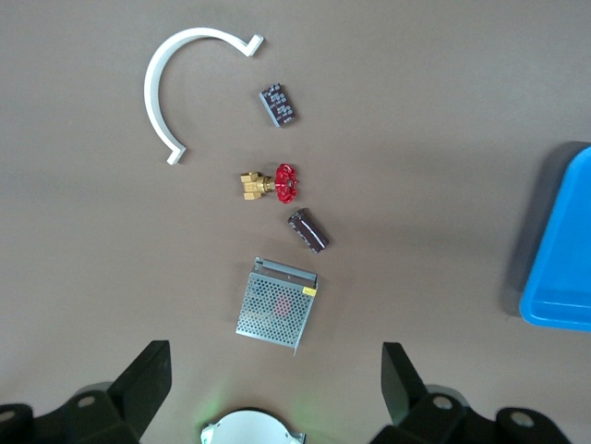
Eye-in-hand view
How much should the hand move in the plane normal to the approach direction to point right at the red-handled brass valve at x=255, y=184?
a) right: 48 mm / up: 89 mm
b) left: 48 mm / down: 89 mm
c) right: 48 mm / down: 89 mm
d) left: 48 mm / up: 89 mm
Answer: d)
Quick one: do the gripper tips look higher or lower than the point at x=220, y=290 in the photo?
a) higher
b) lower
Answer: b)
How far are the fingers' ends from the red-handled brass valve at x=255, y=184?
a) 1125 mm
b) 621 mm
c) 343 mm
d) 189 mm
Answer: c)
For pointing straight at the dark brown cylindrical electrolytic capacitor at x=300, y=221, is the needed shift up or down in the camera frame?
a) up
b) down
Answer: a)
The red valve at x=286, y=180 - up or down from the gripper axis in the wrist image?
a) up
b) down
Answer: a)
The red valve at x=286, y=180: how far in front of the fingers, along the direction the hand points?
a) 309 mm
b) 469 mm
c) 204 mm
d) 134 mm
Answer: a)
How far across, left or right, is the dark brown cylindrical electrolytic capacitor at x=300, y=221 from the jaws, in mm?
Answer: right: 13 mm
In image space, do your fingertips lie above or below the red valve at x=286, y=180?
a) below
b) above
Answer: a)
